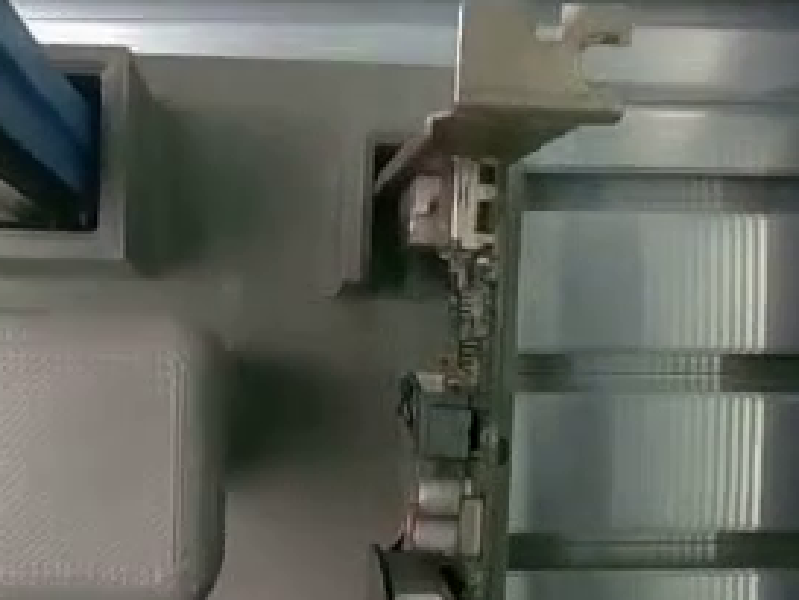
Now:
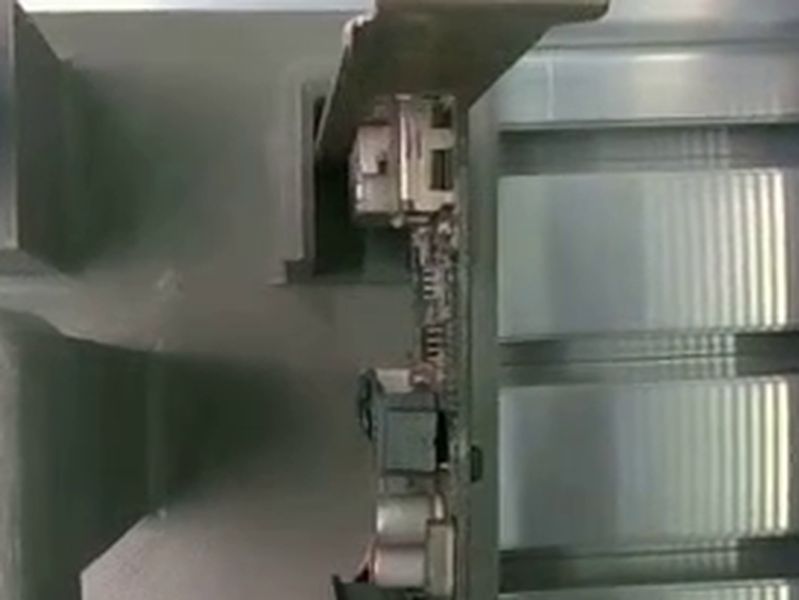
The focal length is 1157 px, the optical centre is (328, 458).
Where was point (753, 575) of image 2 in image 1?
[727, 564]
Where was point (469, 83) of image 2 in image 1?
[512, 153]
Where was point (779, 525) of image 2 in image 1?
[752, 522]
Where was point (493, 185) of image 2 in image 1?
[518, 219]
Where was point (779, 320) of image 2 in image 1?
[759, 345]
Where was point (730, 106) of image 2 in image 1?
[723, 159]
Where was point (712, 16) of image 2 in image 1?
[712, 80]
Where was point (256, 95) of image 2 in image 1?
[317, 133]
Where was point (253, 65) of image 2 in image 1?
[316, 107]
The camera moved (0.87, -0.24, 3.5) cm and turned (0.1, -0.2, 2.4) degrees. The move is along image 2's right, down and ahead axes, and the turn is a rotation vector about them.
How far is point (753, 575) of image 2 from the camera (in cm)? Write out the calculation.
In image 1: (727, 564)
Lens distortion: small
Without the rotation = (727, 564) rotated by (-0.1, 0.2, -2.4) degrees = (736, 549)
Disparity in y = 549 − 575 = -26 px
Pixels from centre = 549 − 458 = 91 px
Depth = (focal length × move down − pixels from centre × move ahead) / disparity = (1157 × (-0.24) − 91 × 3.5) / (-26) = (-277.68 − 318.5) / (-26) = -596.18 / (-26) = 22.9 cm
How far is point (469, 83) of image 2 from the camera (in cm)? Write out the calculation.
In image 1: (512, 153)
Lens distortion: small
Without the rotation = (512, 153) rotated by (-0.1, 0.2, -2.4) degrees = (503, 147)
Disparity in y = 147 − 83 = 64 px
Pixels from centre = 147 − 458 = -311 px
Depth = (focal length × move down − pixels from centre × move ahead) / disparity = (1157 × (-0.24) − (-311) × 3.5) / 64 = (-277.68 − (-1088.5)) / 64 = 810.82 / 64 = 12.7 cm
